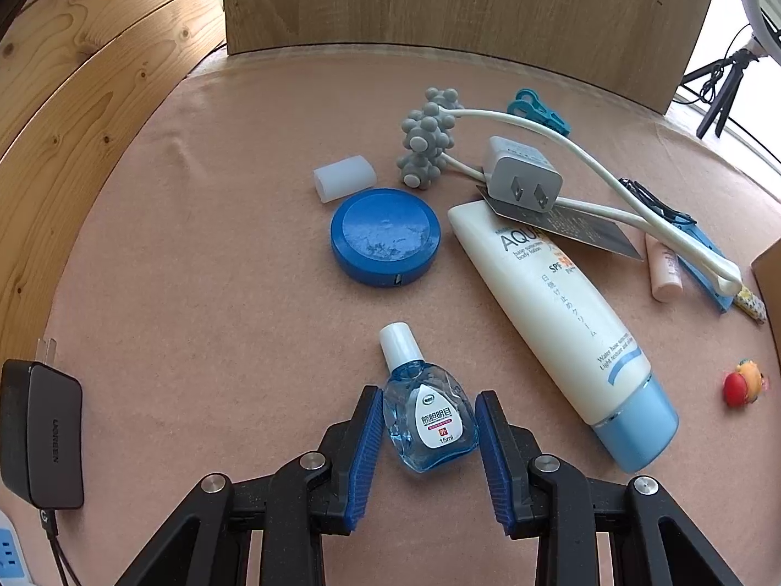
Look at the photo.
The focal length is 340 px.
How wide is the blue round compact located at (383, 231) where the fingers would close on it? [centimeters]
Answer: 4.8 centimeters
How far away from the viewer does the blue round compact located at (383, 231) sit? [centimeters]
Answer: 14.5 centimeters
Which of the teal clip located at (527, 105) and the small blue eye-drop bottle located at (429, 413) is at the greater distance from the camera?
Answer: the teal clip
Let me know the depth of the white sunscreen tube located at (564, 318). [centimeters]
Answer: 12.6 centimeters
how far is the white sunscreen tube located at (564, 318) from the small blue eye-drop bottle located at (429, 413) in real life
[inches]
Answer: 2.5 inches
